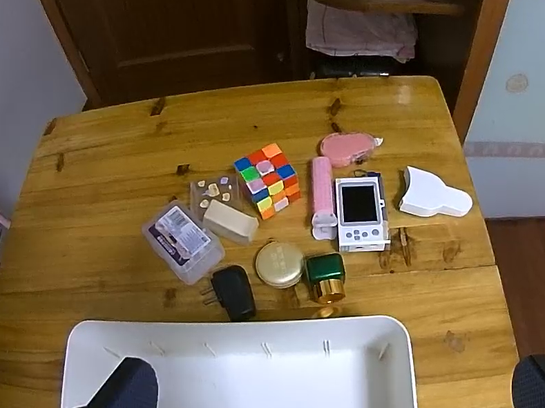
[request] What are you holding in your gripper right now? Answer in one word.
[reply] Nothing
[request] Judging from the image, how far is the black plug adapter at (x=235, y=293) from the round cream compact at (x=280, y=264)? (Unit: m)
[reply] 0.058m
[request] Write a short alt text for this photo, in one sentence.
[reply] A colourful puzzle cube, a black plug adapter and other small items lie on a wooden table behind a white tray.
[request] Which one's further back, the wooden table at (x=109, y=164) or the black plug adapter at (x=235, y=293)?
[reply] the wooden table
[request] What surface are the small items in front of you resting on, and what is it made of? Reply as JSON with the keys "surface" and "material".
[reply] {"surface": "table", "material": "wood"}
[request] The round cream compact at (x=280, y=264) — how wide is it in reality? (Unit: m)
[reply] 0.055m
